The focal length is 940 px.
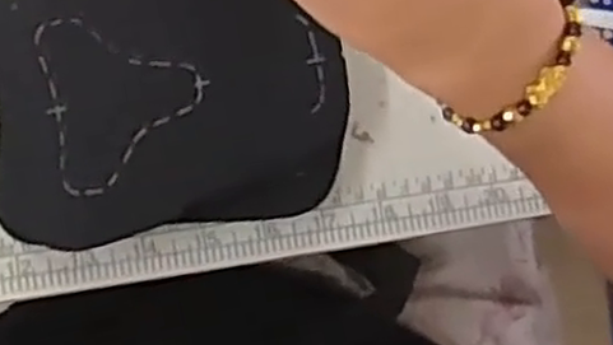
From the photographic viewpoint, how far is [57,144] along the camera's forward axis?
0.366m

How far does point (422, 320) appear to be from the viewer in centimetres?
57.5

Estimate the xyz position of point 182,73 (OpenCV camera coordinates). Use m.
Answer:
(-0.050, -0.040, 0.374)

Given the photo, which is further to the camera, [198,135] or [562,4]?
[198,135]

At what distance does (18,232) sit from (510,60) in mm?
207

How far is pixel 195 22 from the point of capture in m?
0.373

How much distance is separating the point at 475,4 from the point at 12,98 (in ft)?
0.648

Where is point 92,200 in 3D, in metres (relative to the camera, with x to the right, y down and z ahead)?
(-0.085, 0.011, 0.368)

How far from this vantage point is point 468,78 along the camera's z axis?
277 millimetres

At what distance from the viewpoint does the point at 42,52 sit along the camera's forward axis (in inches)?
14.29

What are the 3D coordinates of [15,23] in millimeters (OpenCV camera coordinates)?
(-115, -59, 362)

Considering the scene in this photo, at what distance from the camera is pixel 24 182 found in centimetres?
37.1

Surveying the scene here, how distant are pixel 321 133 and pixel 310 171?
1.7 centimetres

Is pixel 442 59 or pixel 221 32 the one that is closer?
pixel 442 59

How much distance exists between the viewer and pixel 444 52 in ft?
0.874

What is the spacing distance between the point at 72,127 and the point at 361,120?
0.408ft

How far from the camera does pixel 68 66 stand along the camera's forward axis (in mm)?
364

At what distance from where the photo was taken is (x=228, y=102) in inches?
14.94

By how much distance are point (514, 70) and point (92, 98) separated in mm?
170

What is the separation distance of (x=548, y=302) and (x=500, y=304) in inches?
2.87
